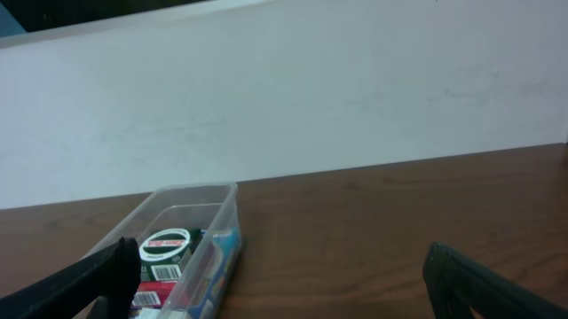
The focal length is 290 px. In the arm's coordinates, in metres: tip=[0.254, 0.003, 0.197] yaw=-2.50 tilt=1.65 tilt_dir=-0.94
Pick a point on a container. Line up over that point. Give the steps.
Container: at (188, 206)
Spot straight below the gripper: below the picture
Gap right in the picture ≈ -0.171 m
Gap up in the picture ≈ 0.305 m
Picture right, in the arm's axes = (cos(yaw), sin(yaw)) = (cos(-2.50), sin(-2.50)) = (-0.801, -0.598)
Picture up, in the arm's axes = (-sin(yaw), cos(yaw)) = (0.598, -0.801)
Move = gap right * picture right + gap up * picture up = -0.171 * (-0.801, -0.598) + 0.305 * (0.598, -0.801) = (0.319, -0.142) m
New position = tip + move = (0.254, 0.003) + (0.319, -0.142) = (0.573, -0.139) m
Distance to move = sqrt(0.319^2 + (-0.142)^2) = 0.349 m
Lined up before moving (within 0.02 m)? 0.349 >= 0.02, so no
